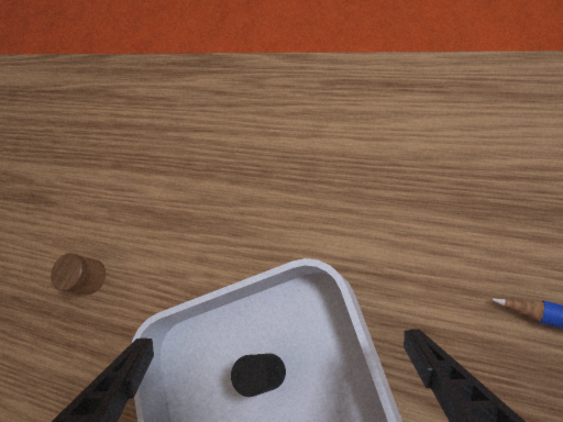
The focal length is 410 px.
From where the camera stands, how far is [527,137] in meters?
0.223

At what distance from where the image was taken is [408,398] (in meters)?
0.204

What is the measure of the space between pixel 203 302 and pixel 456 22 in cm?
96.2

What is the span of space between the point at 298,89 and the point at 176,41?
3.398 ft

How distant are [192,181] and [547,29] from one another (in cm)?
92.8

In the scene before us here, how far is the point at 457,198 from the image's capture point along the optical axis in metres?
0.224

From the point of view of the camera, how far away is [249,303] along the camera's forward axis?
23.9cm

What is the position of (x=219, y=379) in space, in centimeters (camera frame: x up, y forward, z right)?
(-9.4, 23.1, -3.5)

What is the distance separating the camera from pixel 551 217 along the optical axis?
8.20 inches

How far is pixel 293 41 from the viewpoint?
3.466 ft

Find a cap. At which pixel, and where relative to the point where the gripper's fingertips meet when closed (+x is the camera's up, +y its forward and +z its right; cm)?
[257,374], offset (-3.0, 4.7, -1.0)

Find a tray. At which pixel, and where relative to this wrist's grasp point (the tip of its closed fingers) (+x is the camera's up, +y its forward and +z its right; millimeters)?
[272, 323], offset (-16, 83, -4)

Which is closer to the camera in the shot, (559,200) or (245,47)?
(559,200)

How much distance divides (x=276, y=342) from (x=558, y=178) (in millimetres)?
170

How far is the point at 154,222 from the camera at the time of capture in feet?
0.912

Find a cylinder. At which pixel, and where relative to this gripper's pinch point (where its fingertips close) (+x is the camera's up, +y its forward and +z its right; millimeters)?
(77,274), offset (8, 107, -125)

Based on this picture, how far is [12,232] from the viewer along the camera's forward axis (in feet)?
1.028

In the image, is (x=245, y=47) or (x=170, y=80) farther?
(x=245, y=47)

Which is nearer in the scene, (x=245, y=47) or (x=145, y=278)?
(x=145, y=278)

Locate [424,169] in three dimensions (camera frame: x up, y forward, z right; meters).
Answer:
(0.023, 0.234, 0.081)
